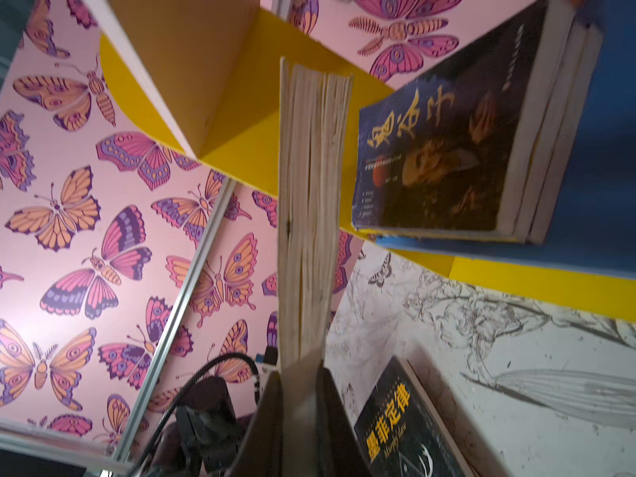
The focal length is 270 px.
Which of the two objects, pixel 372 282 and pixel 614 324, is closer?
pixel 614 324

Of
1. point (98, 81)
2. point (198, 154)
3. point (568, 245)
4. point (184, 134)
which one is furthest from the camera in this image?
point (98, 81)

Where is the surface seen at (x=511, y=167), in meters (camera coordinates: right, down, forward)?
(0.119, -0.042, 0.176)

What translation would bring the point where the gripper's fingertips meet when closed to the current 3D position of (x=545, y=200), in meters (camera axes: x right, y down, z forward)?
(0.154, -0.072, 0.089)

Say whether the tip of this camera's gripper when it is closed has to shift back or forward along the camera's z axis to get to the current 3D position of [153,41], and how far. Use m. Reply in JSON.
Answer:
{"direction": "forward", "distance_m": 0.031}

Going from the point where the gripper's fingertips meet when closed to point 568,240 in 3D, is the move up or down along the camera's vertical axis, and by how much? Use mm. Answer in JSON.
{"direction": "up", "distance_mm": 48}

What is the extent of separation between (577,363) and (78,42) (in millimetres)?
1024

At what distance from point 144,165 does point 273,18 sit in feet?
1.659

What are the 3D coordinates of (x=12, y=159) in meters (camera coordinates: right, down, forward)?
(-0.728, -0.175, 0.577)

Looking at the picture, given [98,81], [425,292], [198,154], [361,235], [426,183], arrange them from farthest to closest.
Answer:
[98,81], [425,292], [361,235], [198,154], [426,183]

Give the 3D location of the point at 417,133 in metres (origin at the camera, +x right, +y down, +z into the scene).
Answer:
(0.096, -0.097, 0.271)

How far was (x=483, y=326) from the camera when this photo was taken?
0.358 m

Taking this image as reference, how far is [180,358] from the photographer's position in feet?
2.329

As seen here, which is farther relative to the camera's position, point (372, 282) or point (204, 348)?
point (204, 348)

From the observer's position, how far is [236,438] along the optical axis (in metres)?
0.382

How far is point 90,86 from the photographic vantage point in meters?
0.602

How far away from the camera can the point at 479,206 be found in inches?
7.42

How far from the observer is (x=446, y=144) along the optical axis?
9.11 inches

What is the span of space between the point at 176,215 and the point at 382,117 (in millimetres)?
574

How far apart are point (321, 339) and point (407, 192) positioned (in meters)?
0.216

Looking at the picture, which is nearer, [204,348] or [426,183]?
[426,183]

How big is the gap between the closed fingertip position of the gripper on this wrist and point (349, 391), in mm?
526

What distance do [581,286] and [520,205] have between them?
0.554ft

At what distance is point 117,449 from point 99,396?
139 mm

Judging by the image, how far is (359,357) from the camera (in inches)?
22.53

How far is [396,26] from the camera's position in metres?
0.433

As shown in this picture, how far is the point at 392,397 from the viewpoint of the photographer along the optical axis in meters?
0.399
